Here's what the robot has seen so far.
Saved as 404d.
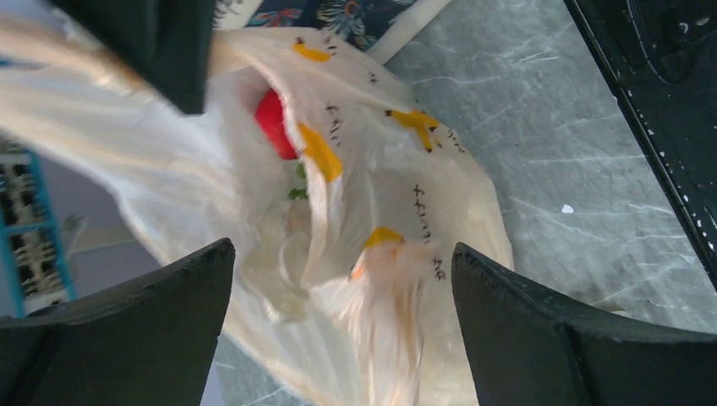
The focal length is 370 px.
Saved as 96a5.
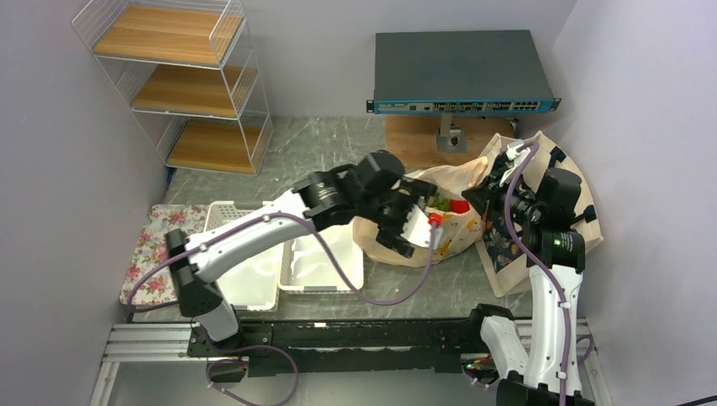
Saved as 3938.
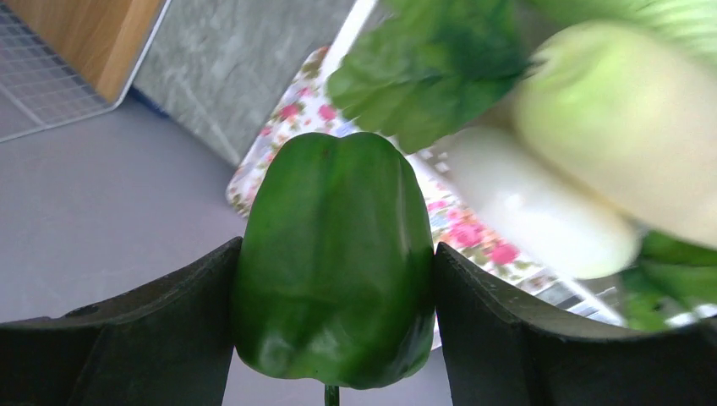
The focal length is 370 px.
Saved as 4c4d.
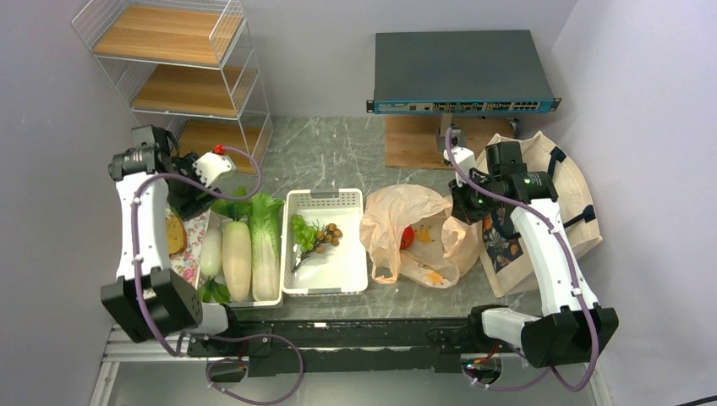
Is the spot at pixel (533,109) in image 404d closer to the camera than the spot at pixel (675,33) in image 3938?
no
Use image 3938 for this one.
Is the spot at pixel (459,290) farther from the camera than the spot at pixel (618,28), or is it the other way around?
the spot at pixel (618,28)
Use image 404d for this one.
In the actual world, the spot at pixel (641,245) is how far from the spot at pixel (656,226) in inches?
0.8 in
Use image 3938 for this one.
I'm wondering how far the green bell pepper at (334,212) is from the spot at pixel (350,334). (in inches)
1.4 in
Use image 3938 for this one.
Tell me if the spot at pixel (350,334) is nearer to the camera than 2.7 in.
no
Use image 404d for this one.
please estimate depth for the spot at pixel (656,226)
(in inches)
12.3 in
